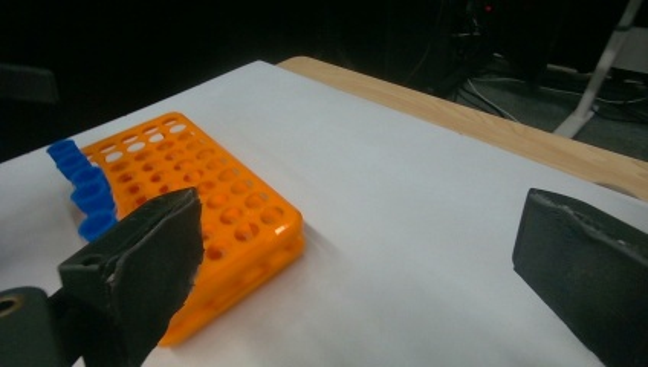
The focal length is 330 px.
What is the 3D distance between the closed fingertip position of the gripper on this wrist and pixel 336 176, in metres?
0.237

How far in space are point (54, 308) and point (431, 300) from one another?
22.8 cm

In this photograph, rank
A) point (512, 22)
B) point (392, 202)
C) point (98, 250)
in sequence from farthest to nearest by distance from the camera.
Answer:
point (512, 22) → point (392, 202) → point (98, 250)

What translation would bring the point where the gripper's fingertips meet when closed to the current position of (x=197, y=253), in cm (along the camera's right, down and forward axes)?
(-4.0, 1.1, -2.9)

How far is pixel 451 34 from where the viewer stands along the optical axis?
147.9cm

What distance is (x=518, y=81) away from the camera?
1766 millimetres

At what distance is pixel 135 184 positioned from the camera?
0.288m

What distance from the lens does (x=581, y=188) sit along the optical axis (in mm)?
306

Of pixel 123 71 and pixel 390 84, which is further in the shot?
pixel 123 71

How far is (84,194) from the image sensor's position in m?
0.177

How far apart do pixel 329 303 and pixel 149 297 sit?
19.3 centimetres

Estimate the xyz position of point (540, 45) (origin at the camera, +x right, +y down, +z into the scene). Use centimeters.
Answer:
(92.7, -58.9, 140.9)

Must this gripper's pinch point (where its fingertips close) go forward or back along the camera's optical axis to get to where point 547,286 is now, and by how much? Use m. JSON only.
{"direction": "back", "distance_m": 0.036}

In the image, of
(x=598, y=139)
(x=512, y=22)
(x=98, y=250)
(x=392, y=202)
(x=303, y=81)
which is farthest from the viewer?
(x=512, y=22)

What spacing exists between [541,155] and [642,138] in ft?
4.578

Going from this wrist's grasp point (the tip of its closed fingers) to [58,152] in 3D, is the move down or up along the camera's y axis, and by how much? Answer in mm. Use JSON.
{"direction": "up", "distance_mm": 26}

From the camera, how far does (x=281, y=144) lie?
0.401 meters

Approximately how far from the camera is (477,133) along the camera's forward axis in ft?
1.378

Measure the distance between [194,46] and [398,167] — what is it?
1079 mm

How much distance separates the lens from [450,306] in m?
0.232

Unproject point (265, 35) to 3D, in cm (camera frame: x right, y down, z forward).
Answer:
(-24.7, -62.3, 140.3)

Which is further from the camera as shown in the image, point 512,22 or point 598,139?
point 512,22

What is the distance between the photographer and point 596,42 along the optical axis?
1631mm

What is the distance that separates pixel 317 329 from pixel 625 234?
0.650 feet

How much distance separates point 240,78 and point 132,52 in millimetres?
678

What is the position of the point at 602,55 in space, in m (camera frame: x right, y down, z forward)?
(1.072, -0.488, 1.266)

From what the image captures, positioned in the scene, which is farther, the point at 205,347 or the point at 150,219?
the point at 205,347
